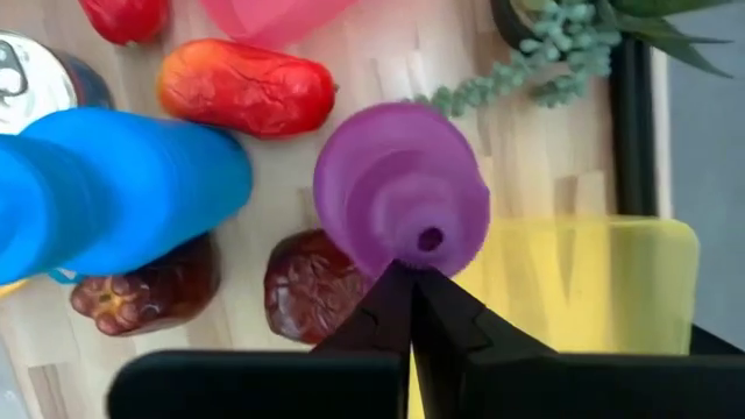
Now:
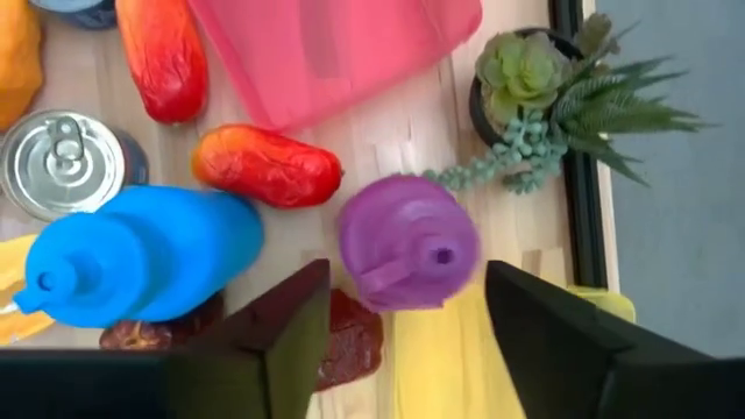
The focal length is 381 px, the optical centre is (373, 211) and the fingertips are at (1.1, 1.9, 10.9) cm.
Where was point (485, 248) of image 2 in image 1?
[511, 178]
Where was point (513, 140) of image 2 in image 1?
[548, 31]
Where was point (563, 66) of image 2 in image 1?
out of view
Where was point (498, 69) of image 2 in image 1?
out of view
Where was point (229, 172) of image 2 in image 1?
[200, 99]
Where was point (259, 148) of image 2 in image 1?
[230, 65]
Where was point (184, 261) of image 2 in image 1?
[132, 206]
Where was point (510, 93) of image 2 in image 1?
out of view
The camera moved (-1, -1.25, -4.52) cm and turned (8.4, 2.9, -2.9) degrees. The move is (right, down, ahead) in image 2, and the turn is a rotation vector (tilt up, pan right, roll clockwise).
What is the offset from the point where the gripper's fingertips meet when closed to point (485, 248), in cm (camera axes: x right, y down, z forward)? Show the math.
In image 1: (511, 178)
Lens distortion: small
Without the rotation = (511, 178) rotated by (-8.4, -2.9, 2.9) degrees = (490, 240)
Disparity in y = 240 - 248 = -8 px, too small to triangulate
Estimated depth ≈ 34.7 cm
Right of the camera = (x - centre x) * depth / focal length = (485 - 373) * 34.7 / 381 = 10.2 cm
Down from the camera = (y - centre y) * depth / focal length = (248 - 211) * 34.7 / 381 = 3.4 cm
From the fingertips = (right, down, depth) - fingertips = (10.2, 3.4, 34.7) - (1.1, 1.9, 10.9) = (9.1, 1.5, 23.8) cm
Is that point where the fingertips would close? no
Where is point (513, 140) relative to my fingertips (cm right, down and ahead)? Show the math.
In image 1: (548, 31)
Lens distortion: small
Without the rotation = (548, 31) rotated by (-8.4, -2.9, 2.9) degrees = (523, 106)
Disparity in y = 106 - 140 = -34 px
Pixels from centre = 106 - 211 = -105 px
Depth = (focal length * move down - pixels from centre * move ahead) / disparity = (381 * (-1.25) - (-105) * (-4.52)) / (-34) = (-476.25 - 474.6) / (-34) = -950.85 / (-34) = 28.0 cm
Right of the camera = (x - centre x) * depth / focal length = (513 - 373) * 28.0 / 381 = 10.3 cm
Down from the camera = (y - centre y) * depth / focal length = (140 - 211) * 28.0 / 381 = -5.2 cm
From the fingertips = (right, down, depth) - fingertips = (10.3, -5.2, 28.0) - (1.1, 1.9, 10.9) = (9.2, -7.1, 17.1) cm
Is that point where the fingertips would close? no
